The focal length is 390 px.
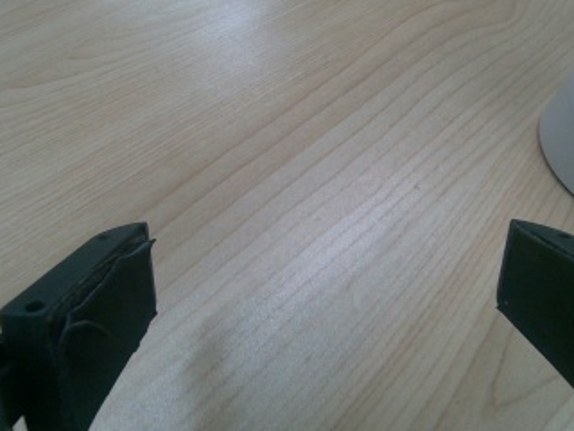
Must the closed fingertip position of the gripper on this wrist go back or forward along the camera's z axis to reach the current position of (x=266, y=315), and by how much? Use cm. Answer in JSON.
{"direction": "forward", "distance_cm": 1.8}

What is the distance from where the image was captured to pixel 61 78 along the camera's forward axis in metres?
0.185

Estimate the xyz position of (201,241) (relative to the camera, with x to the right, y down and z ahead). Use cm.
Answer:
(-3.2, 1.0, 14.4)

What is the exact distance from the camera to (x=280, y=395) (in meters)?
0.119

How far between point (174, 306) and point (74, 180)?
0.231ft

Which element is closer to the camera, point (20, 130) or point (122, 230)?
point (122, 230)

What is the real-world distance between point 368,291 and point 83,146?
132 millimetres

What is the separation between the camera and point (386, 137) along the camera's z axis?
0.168 m

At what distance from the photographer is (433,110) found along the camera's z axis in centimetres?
17.6

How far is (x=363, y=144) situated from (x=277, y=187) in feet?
0.140

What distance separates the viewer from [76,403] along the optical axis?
2.46 inches

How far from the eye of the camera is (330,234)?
0.478 ft

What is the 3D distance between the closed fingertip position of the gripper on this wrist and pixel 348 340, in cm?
3.9

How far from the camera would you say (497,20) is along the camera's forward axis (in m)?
0.207

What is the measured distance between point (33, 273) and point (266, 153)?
0.322ft

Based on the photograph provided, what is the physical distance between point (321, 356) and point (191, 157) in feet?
0.310

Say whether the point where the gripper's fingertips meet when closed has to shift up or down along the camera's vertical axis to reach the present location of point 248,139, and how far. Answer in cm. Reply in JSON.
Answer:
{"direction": "up", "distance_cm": 3.9}

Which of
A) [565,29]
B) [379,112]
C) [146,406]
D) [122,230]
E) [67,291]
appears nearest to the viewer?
[67,291]

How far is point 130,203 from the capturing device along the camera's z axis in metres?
0.151

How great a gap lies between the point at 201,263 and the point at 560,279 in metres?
0.106

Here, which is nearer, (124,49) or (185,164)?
(185,164)

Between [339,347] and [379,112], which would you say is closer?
[339,347]

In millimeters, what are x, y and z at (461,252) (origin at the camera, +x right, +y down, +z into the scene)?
(64, 14, 143)

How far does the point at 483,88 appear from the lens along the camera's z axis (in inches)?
7.20

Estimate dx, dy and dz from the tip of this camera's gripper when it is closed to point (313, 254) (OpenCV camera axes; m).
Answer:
(0.000, 0.008, 0.029)

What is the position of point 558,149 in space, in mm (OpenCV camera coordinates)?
(110, -26, 156)

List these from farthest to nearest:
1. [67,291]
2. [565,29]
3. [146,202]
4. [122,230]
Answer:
[565,29] > [146,202] > [122,230] > [67,291]
